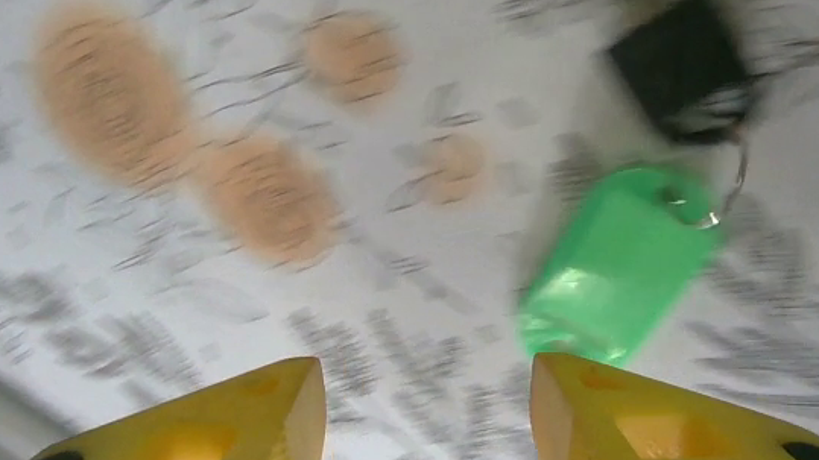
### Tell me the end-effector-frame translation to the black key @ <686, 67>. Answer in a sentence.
The TCP reaches the black key @ <686, 67> after a tool-frame translation of 0.039 metres to the right, 0.047 metres up and 0.016 metres forward.

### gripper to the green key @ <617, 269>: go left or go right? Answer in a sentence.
Aligning the TCP with the green key @ <617, 269> requires a shift to the right.

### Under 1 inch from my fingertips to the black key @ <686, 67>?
no

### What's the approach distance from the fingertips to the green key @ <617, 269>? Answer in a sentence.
The remaining forward travel before the fingers are even with the green key @ <617, 269> is 0.015 metres.

